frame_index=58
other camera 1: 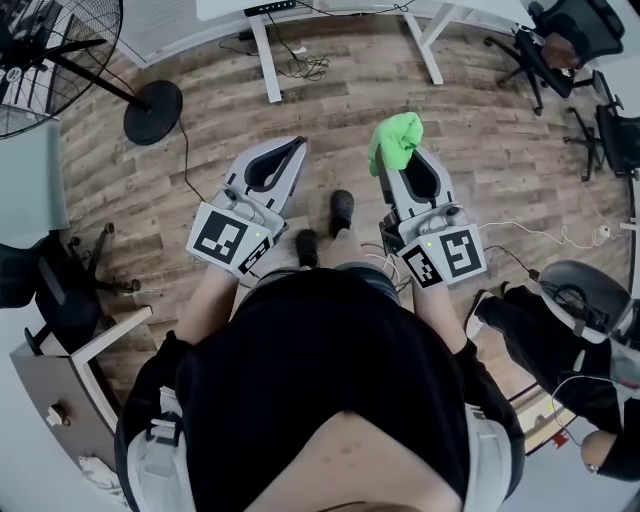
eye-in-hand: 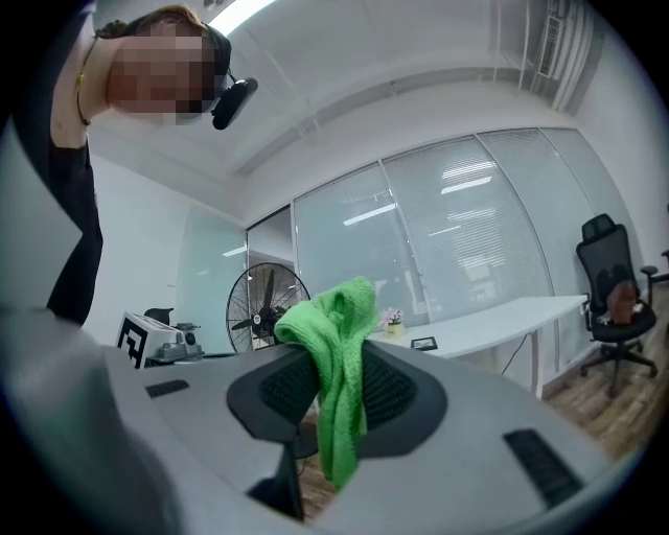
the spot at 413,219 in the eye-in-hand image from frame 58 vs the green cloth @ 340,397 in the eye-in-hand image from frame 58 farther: The spot at 413,219 in the eye-in-hand image from frame 58
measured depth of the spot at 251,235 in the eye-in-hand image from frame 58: 205.4 centimetres
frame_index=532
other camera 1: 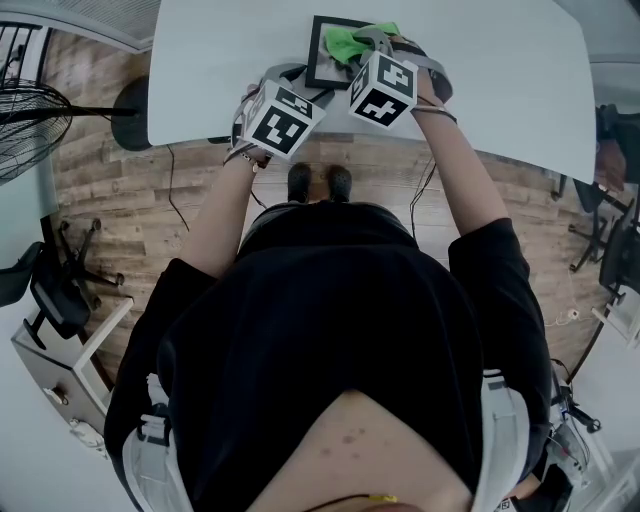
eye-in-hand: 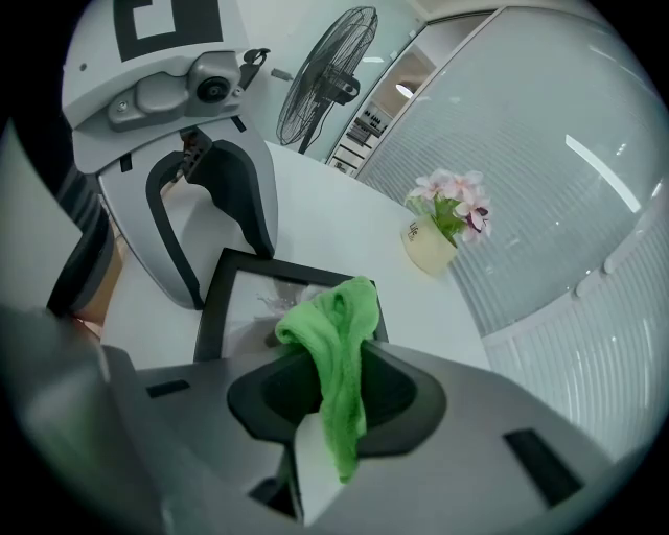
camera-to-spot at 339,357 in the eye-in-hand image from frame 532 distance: 8.7 centimetres
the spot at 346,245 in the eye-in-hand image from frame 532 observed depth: 20.9 centimetres
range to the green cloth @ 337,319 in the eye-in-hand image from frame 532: 10.3 centimetres
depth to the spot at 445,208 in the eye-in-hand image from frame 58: 104.6 centimetres
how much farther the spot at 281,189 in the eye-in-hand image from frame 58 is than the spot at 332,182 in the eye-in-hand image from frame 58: 32.6 centimetres
